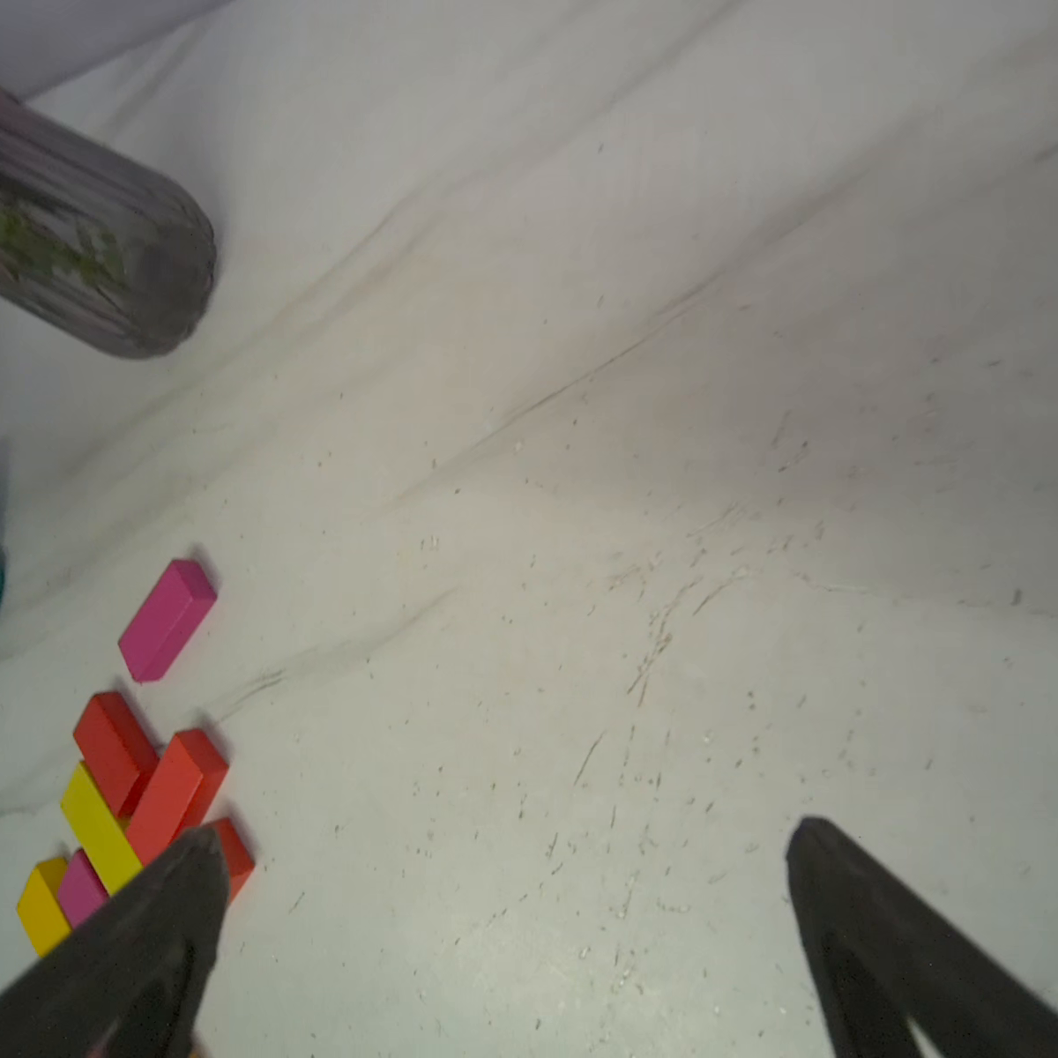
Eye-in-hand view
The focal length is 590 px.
The segment joining the slightly red block located at [120, 758] and the yellow block located at [96, 828] has a length of 3.6 cm.
Edge to edge, the slightly red block located at [120, 758] spans 3.5 cm.
Between the purple block located at [79, 890] and the magenta block located at [179, 600], the distance is 15.2 cm.
